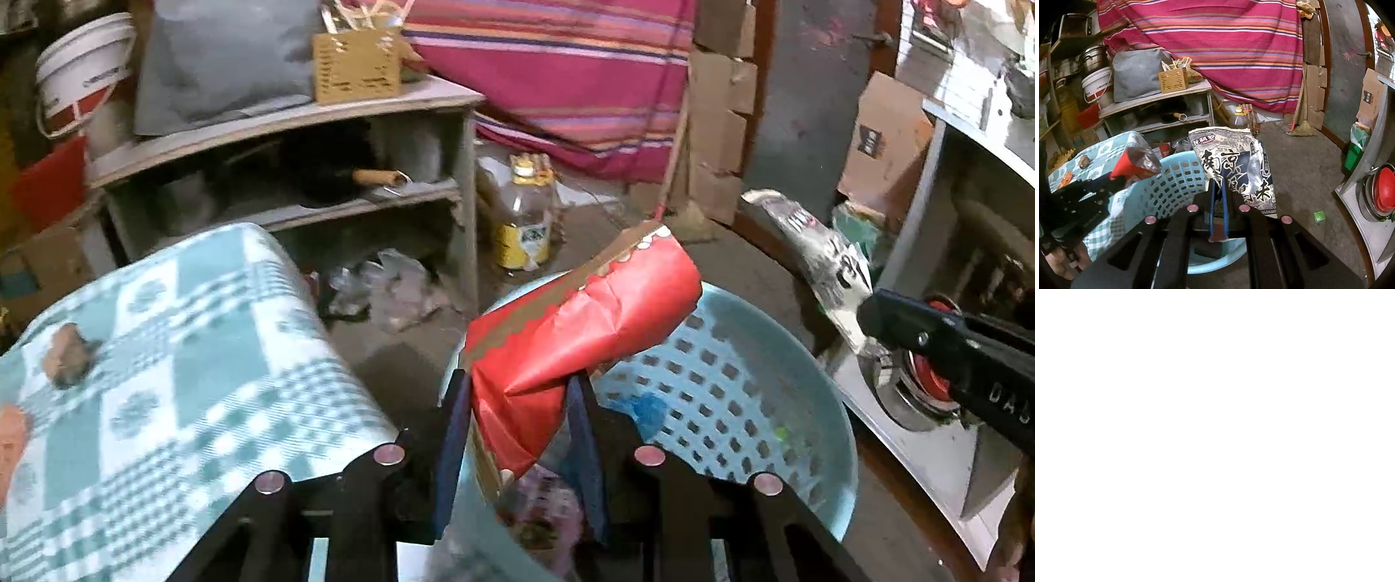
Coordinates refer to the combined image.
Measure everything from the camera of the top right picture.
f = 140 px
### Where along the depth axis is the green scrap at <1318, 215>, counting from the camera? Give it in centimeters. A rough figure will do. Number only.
56

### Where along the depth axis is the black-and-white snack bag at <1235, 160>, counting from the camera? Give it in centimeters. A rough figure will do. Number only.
14

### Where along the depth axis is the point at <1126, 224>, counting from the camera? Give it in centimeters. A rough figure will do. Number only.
18

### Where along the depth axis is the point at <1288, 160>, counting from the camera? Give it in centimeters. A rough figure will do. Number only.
97

